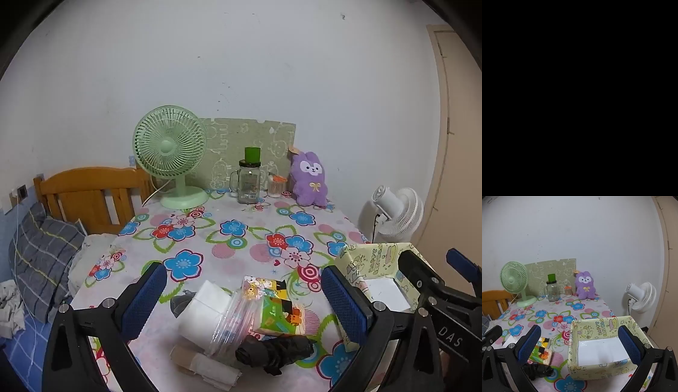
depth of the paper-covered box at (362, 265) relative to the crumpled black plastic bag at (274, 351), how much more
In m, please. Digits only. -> 0.106
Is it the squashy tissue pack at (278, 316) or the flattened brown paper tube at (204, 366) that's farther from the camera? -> squashy tissue pack
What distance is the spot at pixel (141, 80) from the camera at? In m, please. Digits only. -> 0.518
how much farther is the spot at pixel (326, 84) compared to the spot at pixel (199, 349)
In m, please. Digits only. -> 0.371
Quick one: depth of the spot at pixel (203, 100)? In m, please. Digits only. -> 0.593
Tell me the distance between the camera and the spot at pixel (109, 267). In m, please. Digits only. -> 0.318
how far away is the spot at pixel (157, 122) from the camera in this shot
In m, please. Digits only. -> 0.419
